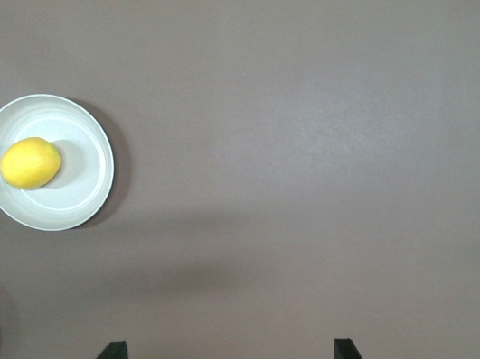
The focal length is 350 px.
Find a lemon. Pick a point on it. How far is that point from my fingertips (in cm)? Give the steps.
Where the fingertips would meet: at (232, 345), depth: about 16.4 cm
Lemon: at (29, 164), depth: about 46.8 cm
Forward = object depth - fingertip depth = 46.8 - 16.4 = 30.4 cm
Right of the fingertips: about -29.4 cm
Down from the fingertips: about -13.2 cm
Straight-line distance = sqrt(forward^2 + right^2 + down^2) = sqrt(30.4^2 + (-29.4)^2 + (-13.2)^2) = 44.3 cm
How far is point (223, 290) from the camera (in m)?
0.551
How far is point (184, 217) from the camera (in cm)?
53.8
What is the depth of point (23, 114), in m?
0.509
